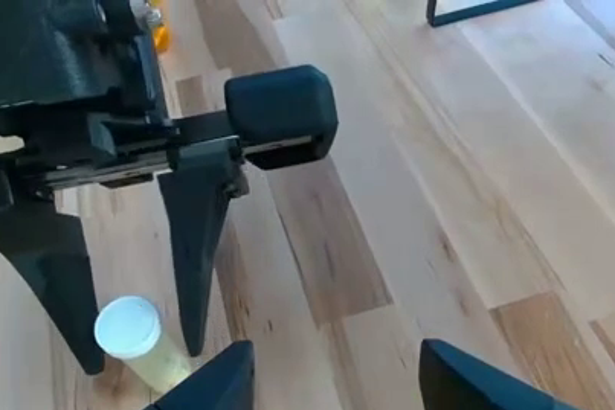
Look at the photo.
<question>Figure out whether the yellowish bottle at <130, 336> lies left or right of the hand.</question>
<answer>left</answer>
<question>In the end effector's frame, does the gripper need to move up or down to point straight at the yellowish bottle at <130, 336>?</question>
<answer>down</answer>
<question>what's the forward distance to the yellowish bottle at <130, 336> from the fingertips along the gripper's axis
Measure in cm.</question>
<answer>8 cm</answer>
